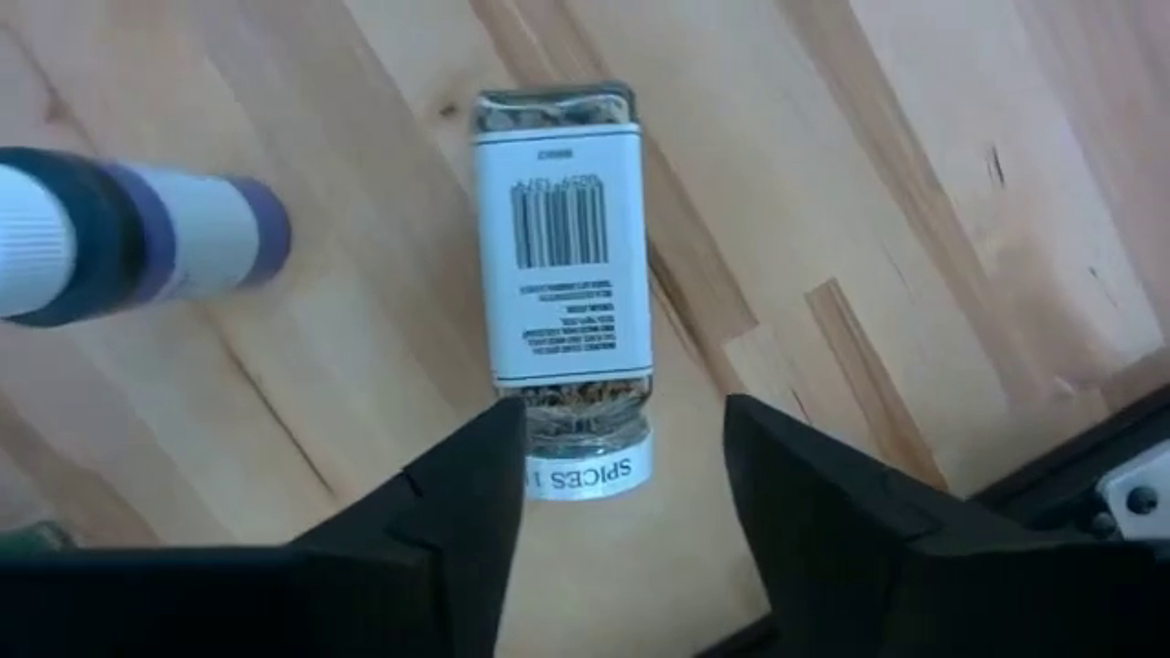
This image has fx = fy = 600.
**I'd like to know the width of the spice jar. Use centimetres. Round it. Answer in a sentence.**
I'd put it at 4cm.

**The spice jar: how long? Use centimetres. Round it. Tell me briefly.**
Roughly 10cm at its longest.

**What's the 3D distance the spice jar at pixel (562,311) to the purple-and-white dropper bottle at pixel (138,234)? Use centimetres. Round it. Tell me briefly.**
approx 9cm

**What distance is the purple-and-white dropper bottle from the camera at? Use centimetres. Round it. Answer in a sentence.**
It's roughly 12cm from the lens.

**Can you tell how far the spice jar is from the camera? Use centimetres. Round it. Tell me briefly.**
Roughly 15cm from the viewpoint.

